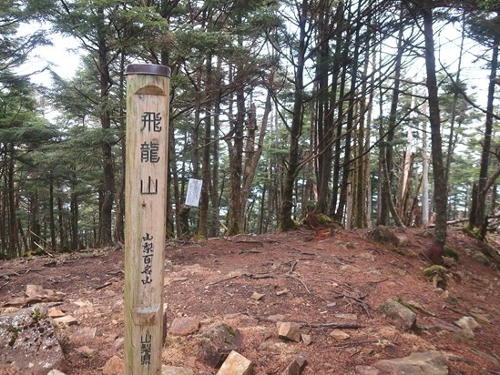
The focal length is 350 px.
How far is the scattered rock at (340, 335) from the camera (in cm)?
387.3
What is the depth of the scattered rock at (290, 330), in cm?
380.3
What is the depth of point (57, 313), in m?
4.631
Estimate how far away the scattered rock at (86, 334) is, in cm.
402.7
